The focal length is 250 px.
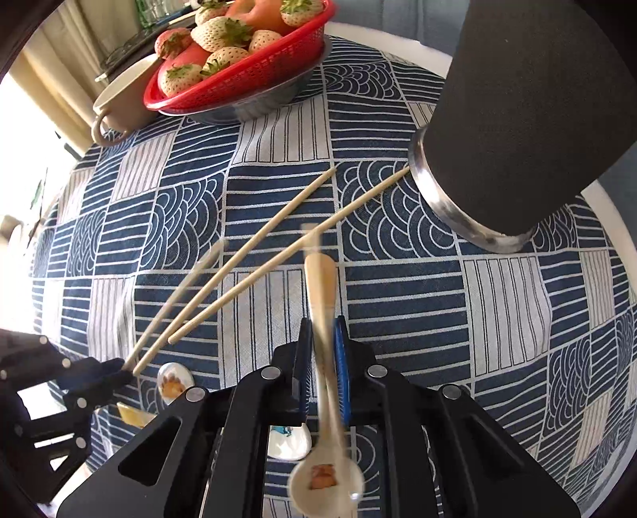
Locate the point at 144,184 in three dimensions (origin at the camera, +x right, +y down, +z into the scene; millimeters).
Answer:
(-157, -74, 173)

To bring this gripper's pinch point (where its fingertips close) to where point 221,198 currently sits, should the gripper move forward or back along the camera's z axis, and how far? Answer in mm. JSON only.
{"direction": "forward", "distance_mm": 28}

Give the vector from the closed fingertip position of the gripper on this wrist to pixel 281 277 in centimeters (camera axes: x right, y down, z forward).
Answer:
(-2.2, -2.9, 0.9)

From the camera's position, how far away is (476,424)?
49 millimetres

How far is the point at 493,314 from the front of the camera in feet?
0.397

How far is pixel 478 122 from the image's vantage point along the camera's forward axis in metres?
0.079

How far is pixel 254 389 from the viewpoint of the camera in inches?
2.66

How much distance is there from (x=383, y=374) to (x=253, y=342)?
0.080m

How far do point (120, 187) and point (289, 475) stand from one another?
28.2cm

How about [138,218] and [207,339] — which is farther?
[138,218]

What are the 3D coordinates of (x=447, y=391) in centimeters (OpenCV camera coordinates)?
(4.2, 4.1, 6.4)

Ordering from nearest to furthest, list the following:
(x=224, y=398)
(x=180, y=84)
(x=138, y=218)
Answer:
(x=224, y=398) < (x=180, y=84) < (x=138, y=218)

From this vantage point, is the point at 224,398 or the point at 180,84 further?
the point at 180,84

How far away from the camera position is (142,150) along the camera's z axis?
18.8 cm

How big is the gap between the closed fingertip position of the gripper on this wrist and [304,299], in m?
0.020

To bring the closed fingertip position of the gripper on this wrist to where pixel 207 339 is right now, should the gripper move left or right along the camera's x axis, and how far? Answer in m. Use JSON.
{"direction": "left", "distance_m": 0.067}

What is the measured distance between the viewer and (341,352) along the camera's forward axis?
0.090 meters

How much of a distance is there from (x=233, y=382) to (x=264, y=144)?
16.5cm

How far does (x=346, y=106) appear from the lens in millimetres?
173

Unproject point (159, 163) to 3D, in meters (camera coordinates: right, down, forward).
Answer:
(-0.147, -0.094, 0.178)

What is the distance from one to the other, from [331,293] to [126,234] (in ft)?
0.581

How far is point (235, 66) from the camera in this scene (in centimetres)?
10.1

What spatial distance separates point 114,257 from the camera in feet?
0.511

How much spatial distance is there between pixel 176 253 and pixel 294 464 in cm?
15.5

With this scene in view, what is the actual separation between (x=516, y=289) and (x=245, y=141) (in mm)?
227

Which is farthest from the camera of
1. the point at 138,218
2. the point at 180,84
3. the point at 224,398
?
the point at 138,218

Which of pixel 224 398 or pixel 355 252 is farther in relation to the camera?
pixel 355 252
